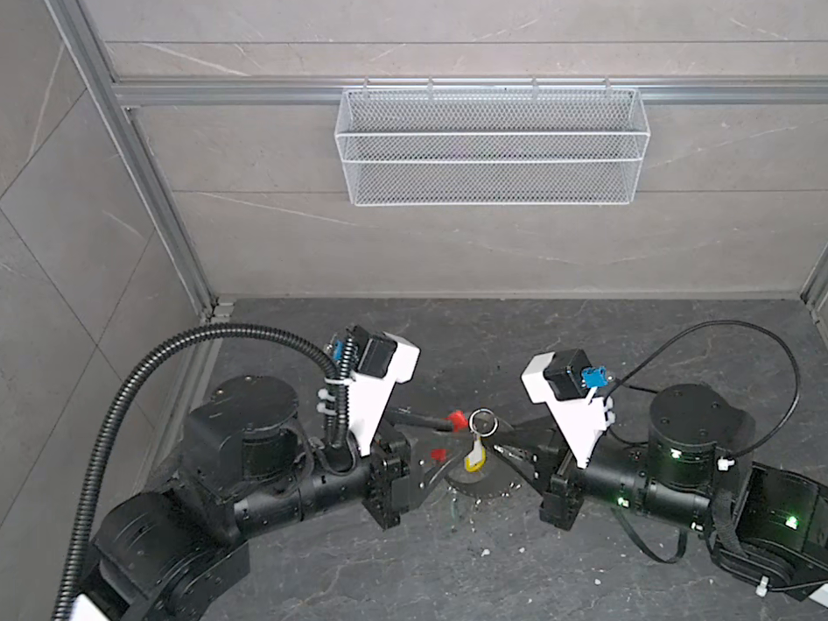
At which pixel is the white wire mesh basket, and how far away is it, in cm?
(580, 152), 90.0 cm
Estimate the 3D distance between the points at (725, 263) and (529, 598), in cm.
72.4
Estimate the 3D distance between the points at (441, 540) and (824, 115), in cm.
86.8
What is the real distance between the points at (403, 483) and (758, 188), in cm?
87.7
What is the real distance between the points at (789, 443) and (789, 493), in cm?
62.6
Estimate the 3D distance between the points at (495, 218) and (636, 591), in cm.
64.9
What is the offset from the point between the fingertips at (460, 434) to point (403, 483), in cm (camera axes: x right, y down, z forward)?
-4.2, 2.9, -7.0
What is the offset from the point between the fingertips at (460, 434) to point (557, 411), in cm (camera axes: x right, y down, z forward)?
7.9, -2.7, -6.4
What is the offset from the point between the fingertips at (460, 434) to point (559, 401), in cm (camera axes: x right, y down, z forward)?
8.0, -3.5, -6.7
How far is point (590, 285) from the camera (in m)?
1.256
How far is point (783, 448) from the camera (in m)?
1.030
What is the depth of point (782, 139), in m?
1.009
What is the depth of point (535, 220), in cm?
114.4
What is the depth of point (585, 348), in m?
1.163
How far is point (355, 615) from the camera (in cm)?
85.8
